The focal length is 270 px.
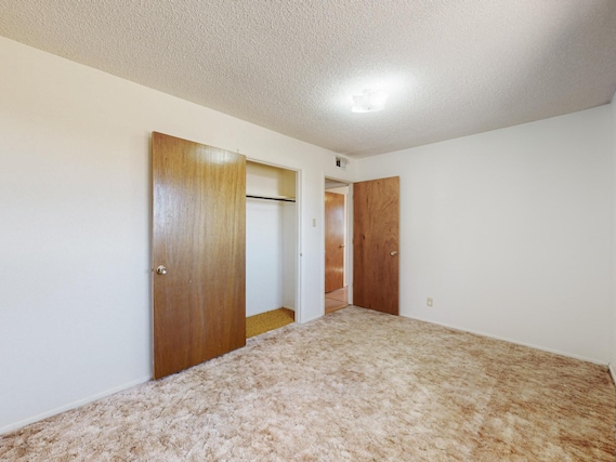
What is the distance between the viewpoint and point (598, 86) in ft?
6.78

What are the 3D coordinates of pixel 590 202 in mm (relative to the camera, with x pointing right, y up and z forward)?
(2641, 263, 2461)

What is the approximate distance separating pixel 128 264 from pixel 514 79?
327 centimetres

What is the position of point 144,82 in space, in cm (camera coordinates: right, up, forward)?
(-128, 117, 214)

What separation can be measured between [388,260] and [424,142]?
167 cm

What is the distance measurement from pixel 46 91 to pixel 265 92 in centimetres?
146

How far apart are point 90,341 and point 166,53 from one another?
2060 mm

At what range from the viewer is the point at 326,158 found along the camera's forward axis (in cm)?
385

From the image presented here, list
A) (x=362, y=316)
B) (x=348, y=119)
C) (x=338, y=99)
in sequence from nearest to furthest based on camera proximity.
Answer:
(x=338, y=99) → (x=348, y=119) → (x=362, y=316)

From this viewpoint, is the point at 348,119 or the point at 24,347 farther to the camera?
the point at 348,119

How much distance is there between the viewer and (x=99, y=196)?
199 centimetres

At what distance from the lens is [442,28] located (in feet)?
4.93

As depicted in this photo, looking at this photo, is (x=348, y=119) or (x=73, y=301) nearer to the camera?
(x=73, y=301)

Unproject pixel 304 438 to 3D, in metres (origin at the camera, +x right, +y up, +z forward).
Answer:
(-0.02, -1.22, 1.58)

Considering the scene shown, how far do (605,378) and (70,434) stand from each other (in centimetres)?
391

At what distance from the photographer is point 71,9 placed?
1.43 m

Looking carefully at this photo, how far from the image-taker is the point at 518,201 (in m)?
2.85

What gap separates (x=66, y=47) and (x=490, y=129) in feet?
12.4

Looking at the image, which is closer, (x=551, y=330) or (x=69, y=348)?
(x=69, y=348)

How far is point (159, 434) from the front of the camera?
5.37ft

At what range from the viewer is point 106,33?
160 cm

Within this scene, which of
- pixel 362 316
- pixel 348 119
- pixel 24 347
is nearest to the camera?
pixel 24 347

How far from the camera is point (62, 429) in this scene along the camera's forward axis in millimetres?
1696
